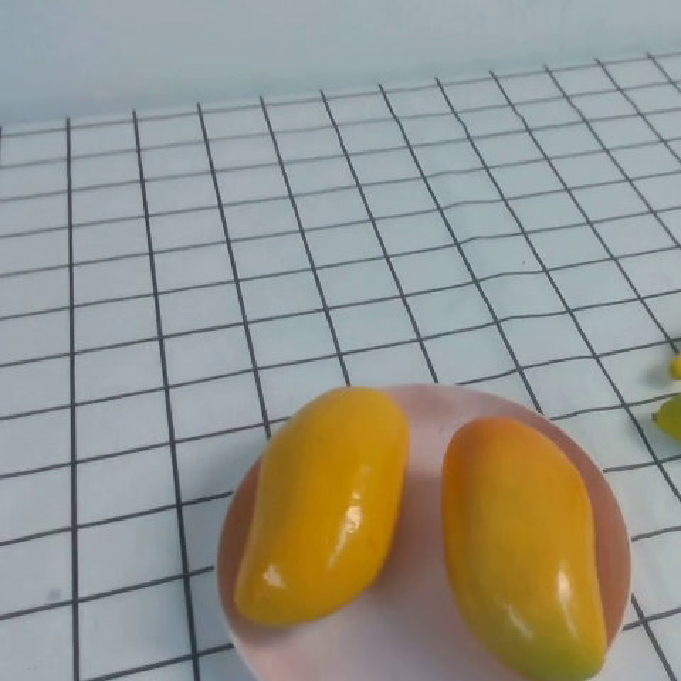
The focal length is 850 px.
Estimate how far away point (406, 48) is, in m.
0.67
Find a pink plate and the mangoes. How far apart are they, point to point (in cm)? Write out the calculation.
Pink plate: at (427, 624), depth ≈ 37.6 cm
Mangoes: at (324, 504), depth ≈ 35.4 cm
Difference in the image plane ≈ 7.1 cm
Depth difference = 37.6 − 35.4 = 2.2 cm
Distance = √(difference in the image plane² + depth difference²) = √(7.1² + 2.2²) = 7.4 cm
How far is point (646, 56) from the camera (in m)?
0.72
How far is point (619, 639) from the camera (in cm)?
37.4
